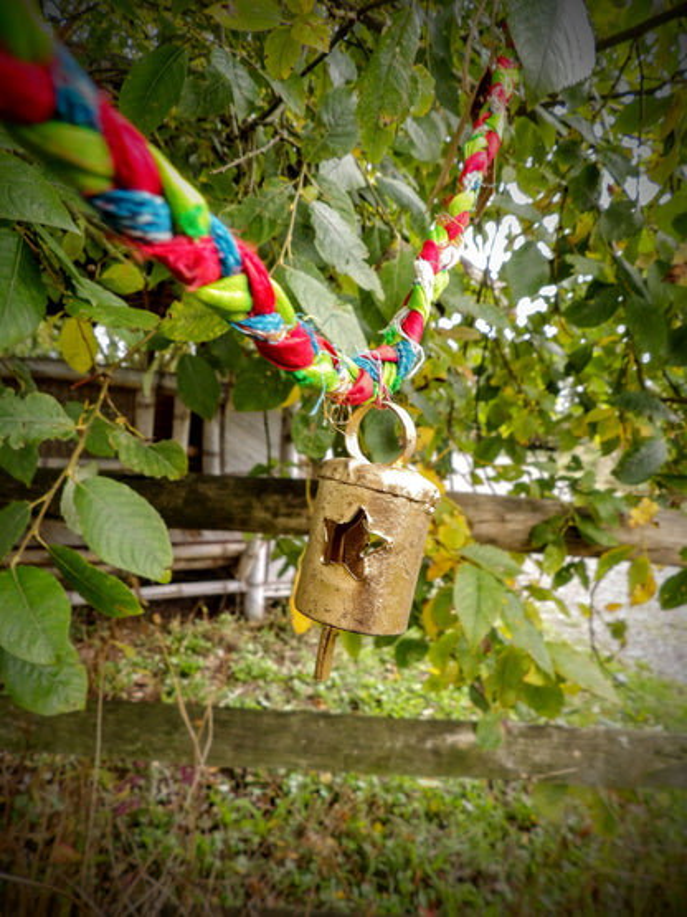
What would the green leaf at [123, 527] measure tip to tip in centimeters?
At its longest, the green leaf at [123, 527] measures roughly 5.9cm.
Let me know whether the green leaf at [123, 527] exceeds 8cm in width.
no
